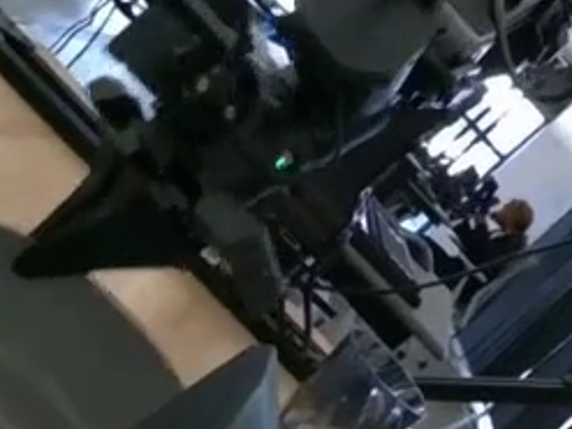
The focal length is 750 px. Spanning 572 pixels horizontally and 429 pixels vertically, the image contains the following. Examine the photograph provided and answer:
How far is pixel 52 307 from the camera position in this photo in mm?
391

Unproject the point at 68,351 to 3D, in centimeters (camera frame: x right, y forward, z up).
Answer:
(-11.0, 39.1, -7.0)

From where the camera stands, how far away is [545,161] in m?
4.632

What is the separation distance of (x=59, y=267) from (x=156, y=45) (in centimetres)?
12.1

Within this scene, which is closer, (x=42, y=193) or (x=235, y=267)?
(x=235, y=267)

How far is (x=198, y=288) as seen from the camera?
29.23 inches

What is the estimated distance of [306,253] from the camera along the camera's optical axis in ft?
2.537

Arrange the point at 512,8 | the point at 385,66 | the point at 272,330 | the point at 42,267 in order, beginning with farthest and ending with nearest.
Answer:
1. the point at 272,330
2. the point at 512,8
3. the point at 42,267
4. the point at 385,66

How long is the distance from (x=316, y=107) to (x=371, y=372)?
0.263 metres

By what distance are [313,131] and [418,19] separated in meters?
0.085

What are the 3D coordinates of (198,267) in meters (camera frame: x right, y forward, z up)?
(-0.086, 0.761, -0.054)

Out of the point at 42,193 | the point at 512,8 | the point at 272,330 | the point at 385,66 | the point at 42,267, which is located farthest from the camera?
the point at 272,330

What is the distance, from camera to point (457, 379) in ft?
2.514

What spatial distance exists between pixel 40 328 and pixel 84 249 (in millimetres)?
46

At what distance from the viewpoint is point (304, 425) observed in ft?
1.917

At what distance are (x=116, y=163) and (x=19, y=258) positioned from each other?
0.066 metres

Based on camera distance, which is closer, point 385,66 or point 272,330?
point 385,66

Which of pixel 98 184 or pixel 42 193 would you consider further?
pixel 42 193

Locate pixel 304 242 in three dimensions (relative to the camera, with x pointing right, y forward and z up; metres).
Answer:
(0.021, 0.763, -0.029)

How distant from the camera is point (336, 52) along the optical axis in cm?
32.6

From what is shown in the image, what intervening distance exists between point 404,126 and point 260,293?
39.5 centimetres

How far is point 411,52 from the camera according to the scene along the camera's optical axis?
1.091ft

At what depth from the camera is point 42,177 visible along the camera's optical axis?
2.151ft
